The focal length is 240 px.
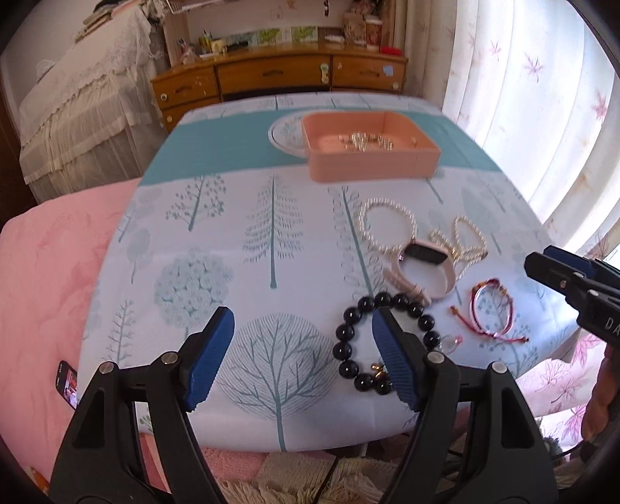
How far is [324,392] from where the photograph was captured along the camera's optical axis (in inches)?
6.11

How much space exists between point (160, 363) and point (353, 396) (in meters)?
0.145

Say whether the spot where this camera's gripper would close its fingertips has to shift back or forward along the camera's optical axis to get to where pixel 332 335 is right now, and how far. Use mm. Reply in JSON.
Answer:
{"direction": "forward", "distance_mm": 53}

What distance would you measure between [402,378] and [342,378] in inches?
4.28

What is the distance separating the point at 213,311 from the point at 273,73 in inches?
40.05

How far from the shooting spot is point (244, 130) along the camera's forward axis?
0.403m

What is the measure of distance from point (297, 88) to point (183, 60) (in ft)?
2.133

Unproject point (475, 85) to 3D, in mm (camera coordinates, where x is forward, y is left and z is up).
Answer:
(441, -501, 460)

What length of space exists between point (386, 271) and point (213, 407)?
18.8 centimetres

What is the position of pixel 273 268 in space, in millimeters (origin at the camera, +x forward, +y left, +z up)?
(225, 29, -24)

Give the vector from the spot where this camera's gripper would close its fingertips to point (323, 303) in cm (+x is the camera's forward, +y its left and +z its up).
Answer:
(7.1, -1.7, -1.7)

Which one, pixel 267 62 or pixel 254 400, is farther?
pixel 267 62

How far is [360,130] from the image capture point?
14.32 inches

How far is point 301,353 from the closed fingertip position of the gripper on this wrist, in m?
0.070

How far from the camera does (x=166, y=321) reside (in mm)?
192

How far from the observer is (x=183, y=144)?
1.287 ft

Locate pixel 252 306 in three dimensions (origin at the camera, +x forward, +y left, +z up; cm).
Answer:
(20.2, 4.5, -5.5)

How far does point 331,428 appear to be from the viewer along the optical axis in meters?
0.137

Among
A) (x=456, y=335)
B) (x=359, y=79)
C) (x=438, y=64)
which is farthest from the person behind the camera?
(x=359, y=79)

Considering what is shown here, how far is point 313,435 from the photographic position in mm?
134

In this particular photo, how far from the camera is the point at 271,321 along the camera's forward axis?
19.3 cm

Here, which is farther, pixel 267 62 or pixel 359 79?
pixel 359 79

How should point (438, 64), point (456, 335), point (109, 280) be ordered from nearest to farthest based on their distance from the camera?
point (456, 335) < point (109, 280) < point (438, 64)

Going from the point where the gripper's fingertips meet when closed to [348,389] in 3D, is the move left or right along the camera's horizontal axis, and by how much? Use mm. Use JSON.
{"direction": "right", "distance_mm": 35}

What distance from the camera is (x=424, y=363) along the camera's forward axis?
0.216ft

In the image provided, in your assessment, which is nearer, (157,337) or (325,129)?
(157,337)
